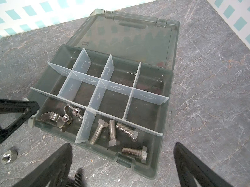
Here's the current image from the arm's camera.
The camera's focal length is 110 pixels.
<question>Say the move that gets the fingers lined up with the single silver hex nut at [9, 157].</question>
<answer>250mm left, then 143mm down</answer>
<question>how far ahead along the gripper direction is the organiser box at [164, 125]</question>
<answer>around 84mm</answer>
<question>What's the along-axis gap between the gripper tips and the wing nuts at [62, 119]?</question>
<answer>around 129mm</answer>
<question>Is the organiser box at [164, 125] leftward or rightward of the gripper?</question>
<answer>right</answer>
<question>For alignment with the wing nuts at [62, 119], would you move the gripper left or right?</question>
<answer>left</answer>
